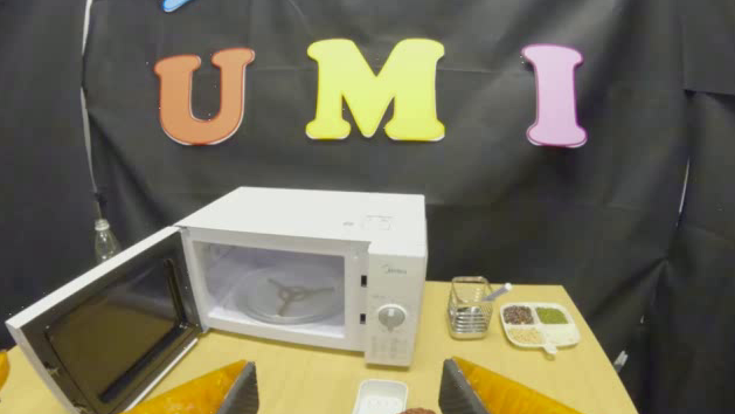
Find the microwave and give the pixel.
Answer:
(332, 259)

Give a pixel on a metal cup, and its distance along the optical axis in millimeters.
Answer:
[470, 309], 683 millimeters

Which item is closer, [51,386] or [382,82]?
[51,386]

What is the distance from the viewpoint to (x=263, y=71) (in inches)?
37.03

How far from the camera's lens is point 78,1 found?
2.353 feet

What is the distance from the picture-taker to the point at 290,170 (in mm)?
1011

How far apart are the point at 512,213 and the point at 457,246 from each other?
182mm

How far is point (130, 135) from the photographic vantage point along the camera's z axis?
986 mm

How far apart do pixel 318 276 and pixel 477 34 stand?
0.80m

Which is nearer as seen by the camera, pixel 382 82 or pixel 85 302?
pixel 85 302

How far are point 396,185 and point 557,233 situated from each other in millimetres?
475

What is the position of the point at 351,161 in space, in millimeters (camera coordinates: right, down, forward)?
(-43, -136, 994)

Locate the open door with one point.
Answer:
(110, 342)

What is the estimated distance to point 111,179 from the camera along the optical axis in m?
1.03

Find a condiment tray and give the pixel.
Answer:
(542, 325)

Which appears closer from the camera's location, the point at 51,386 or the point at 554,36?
the point at 51,386

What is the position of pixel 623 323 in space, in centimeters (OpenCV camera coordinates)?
(84.9, 41.4, 95.7)

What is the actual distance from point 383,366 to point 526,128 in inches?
28.40

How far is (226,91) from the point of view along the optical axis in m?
0.96

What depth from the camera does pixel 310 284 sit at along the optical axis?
77.6 cm

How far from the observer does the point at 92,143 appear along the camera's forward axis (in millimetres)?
989
